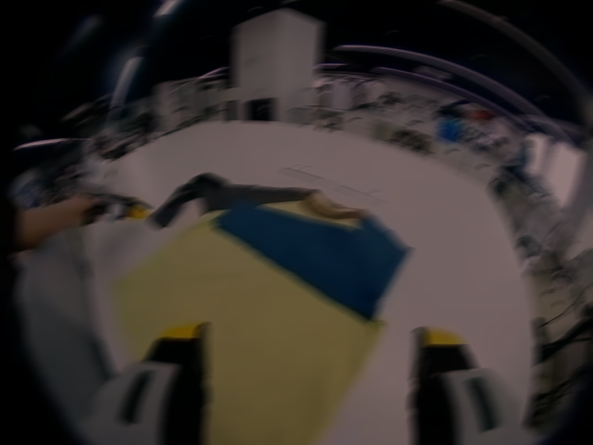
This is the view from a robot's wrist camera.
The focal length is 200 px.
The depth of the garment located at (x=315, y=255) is 27.8 cm.
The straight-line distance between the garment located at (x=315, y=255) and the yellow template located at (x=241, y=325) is 13.9 cm.
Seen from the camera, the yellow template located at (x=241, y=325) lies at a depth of 19.8 cm.
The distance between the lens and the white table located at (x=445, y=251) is 30.1 cm.
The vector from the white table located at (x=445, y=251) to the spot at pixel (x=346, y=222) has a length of 20.0 cm.
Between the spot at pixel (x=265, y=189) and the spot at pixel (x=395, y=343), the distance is 37.8 cm.
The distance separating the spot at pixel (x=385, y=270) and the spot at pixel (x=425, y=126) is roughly 224.6 cm.
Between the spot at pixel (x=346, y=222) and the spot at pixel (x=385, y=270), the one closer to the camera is the spot at pixel (x=385, y=270).
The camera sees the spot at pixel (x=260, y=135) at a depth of 83.4 cm.
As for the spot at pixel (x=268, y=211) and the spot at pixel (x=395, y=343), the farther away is the spot at pixel (x=268, y=211).
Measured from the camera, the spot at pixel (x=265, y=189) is 41.8 cm away.
